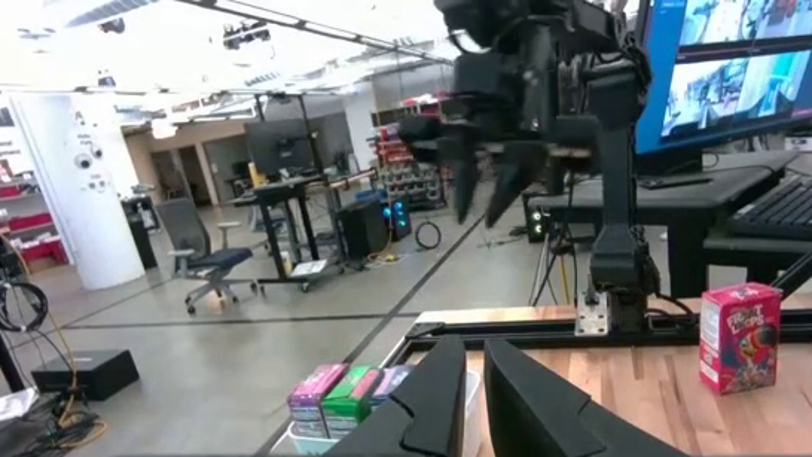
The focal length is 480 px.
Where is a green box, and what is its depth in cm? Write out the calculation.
Location: (347, 410)
Opposite edges: (327, 427), (378, 370)
Span in the image = sqrt((378 - 327)^2 + (427 - 370)^2) = 76 px
Real span: about 7.7 cm
Distance = focal length * real span / span in the image = 480 * 7.7 / 76 = 48.6 cm
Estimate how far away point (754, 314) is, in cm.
51.2
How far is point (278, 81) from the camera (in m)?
4.74
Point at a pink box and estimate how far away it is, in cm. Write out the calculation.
Location: (741, 305)
Opposite edges: (737, 391), (741, 284)
Span in the image = sqrt((741 - 737)^2 + (391 - 284)^2) = 107 px
Real span: about 12.0 cm
Distance = focal length * real span / span in the image = 480 * 12.0 / 107 = 53.8 cm
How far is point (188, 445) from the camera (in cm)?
194.6
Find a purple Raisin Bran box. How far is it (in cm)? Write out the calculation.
Location: (304, 399)
Opposite edges: (302, 435), (322, 365)
Span in the image = sqrt((322 - 302)^2 + (435 - 365)^2) = 73 px
Real span: about 7.5 cm
Distance = focal length * real span / span in the image = 480 * 7.5 / 73 = 49.3 cm
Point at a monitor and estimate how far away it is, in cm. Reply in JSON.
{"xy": [741, 52], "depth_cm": 84.1}
